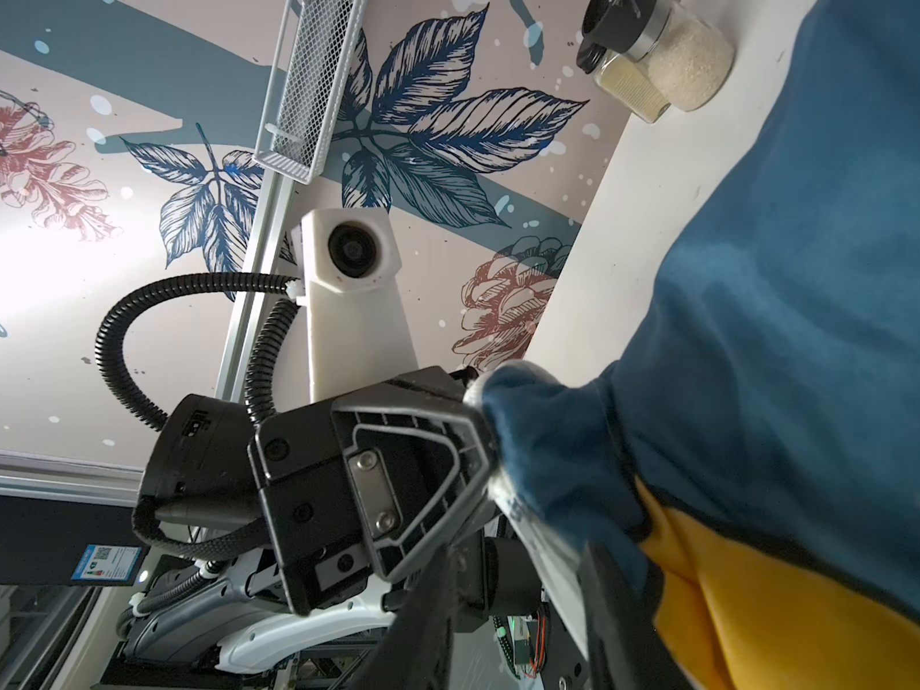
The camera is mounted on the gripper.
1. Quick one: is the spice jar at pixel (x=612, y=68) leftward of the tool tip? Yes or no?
No
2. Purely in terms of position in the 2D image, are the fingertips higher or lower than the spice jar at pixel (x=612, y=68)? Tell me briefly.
In the 2D image, the fingertips appear lower than the spice jar at pixel (x=612, y=68).
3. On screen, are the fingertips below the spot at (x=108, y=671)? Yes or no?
No.
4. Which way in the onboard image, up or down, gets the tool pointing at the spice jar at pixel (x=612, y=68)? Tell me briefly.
Up, in its own frame.
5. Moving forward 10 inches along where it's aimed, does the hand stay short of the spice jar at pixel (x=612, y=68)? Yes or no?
Yes
